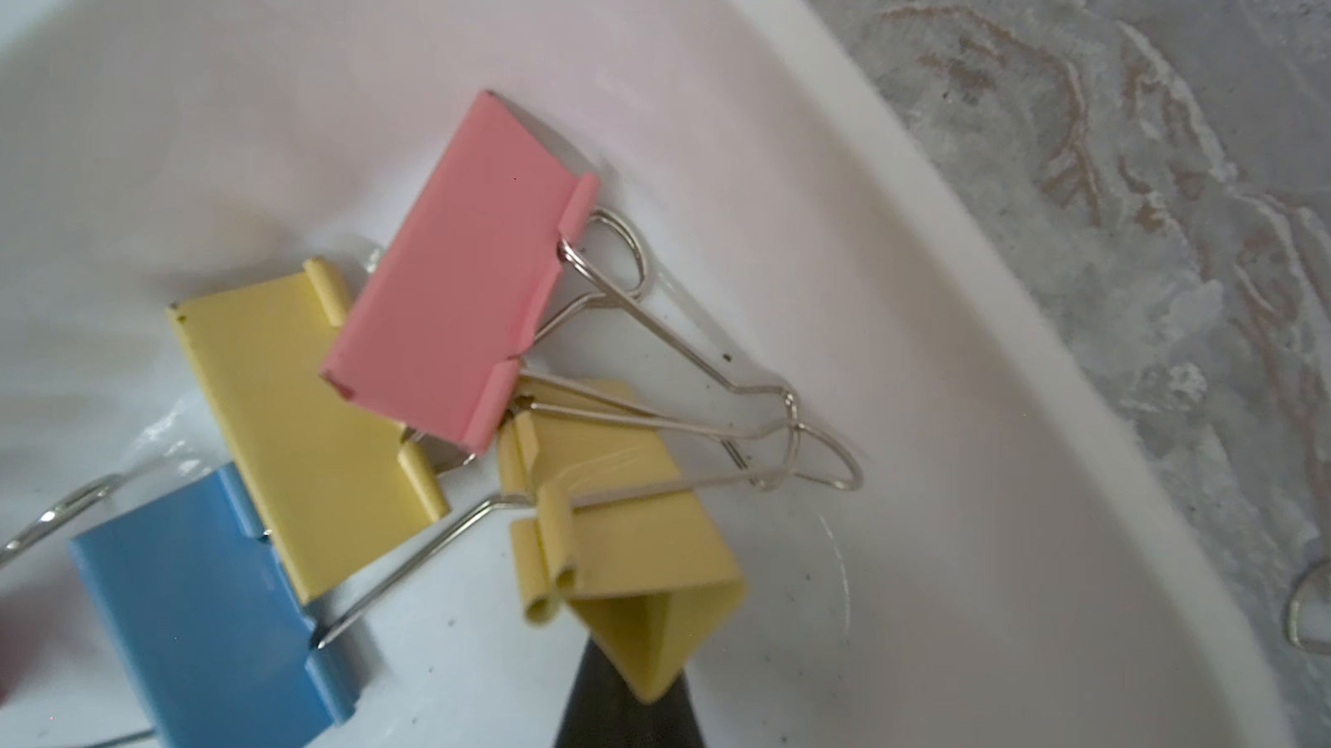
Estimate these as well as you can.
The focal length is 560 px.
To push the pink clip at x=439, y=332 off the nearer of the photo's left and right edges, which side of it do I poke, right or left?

right

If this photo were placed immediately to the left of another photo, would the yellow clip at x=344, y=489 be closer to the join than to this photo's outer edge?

no

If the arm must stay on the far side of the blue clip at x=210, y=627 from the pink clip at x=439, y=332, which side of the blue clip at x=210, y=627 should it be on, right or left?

left

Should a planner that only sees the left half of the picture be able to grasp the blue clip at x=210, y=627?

yes

